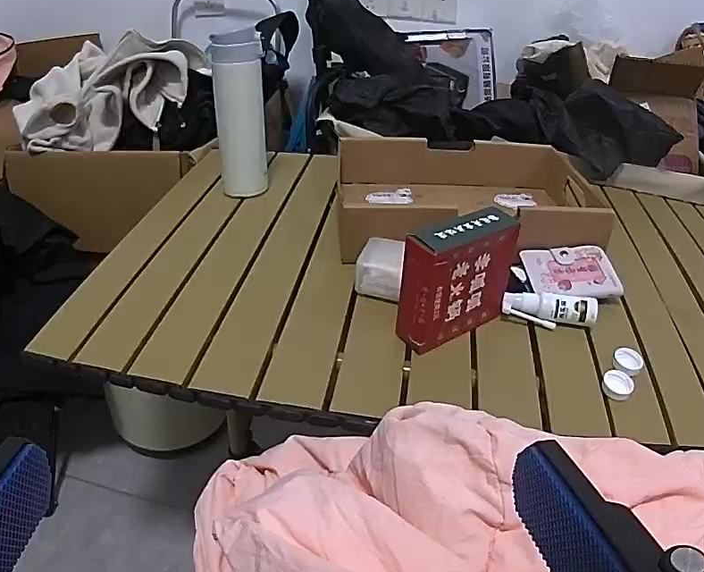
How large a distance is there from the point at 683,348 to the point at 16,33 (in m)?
1.769

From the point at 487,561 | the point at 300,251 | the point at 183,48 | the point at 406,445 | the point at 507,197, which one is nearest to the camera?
the point at 487,561

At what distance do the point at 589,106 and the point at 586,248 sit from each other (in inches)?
13.98

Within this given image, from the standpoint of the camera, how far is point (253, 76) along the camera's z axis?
2.105ft

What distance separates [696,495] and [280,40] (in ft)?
3.797

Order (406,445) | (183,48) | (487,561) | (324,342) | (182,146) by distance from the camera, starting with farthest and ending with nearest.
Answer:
(183,48) > (182,146) > (324,342) > (406,445) > (487,561)

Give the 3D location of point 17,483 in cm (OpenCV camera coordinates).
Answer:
(-6.2, 3.8, 8.6)

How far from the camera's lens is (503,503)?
0.817ft

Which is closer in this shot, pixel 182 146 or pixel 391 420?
pixel 391 420

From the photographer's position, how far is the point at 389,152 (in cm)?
73.7

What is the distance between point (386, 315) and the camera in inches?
20.51

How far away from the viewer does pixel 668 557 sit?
7.0 centimetres

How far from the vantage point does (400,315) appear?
0.476 meters

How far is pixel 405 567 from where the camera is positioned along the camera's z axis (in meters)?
0.234

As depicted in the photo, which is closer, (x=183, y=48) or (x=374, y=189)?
(x=374, y=189)

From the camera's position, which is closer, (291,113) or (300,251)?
(300,251)

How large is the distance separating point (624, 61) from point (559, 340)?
24.88 inches

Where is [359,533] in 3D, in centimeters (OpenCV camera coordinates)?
(0.6, 12.2, 25.4)

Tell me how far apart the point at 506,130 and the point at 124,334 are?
34.47 inches

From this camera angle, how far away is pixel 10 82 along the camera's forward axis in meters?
1.189

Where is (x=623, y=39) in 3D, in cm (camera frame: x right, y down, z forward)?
(67.3, -58.2, 112.3)

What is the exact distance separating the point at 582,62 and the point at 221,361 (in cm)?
90.3

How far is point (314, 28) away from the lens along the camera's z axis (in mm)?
1043
